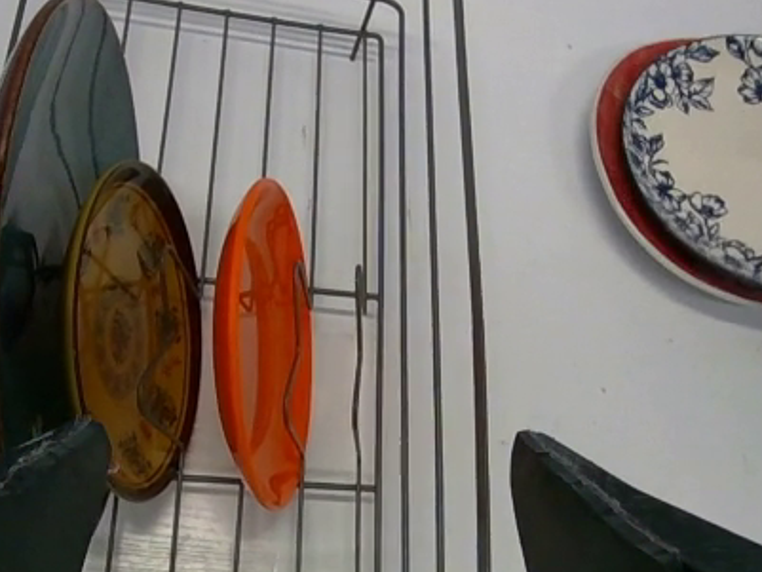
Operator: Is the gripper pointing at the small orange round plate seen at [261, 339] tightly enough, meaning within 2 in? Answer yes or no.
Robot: No.
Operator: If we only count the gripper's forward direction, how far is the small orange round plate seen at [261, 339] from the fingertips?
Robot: 11.8 cm.
